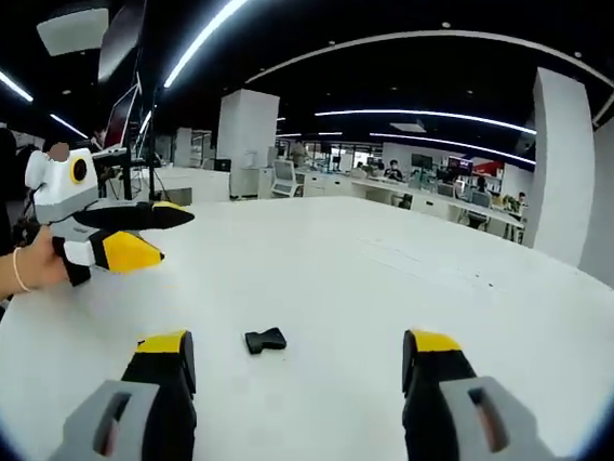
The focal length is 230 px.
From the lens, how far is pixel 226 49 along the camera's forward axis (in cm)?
266.0

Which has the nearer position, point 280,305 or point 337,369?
point 337,369

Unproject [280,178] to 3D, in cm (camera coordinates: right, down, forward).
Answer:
(-41.0, -82.1, 348.0)

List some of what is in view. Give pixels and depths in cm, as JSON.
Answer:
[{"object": "white table", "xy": [387, 282], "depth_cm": 27.9}]

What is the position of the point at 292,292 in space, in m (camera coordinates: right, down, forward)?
(-0.016, 0.067, 0.240)

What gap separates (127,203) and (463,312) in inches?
16.01

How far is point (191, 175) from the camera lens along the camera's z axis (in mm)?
1881

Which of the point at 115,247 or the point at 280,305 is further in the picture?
the point at 280,305

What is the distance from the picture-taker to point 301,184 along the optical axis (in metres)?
3.464

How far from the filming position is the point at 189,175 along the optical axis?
1866 mm

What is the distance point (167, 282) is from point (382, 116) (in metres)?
5.561

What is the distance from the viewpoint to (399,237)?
1.614 feet

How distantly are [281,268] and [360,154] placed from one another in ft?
17.387

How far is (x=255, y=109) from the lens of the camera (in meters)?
4.454

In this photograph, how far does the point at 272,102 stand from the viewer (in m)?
4.656

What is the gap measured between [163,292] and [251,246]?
0.572 feet

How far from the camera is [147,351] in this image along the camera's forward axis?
0.238 feet

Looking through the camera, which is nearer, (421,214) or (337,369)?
(337,369)
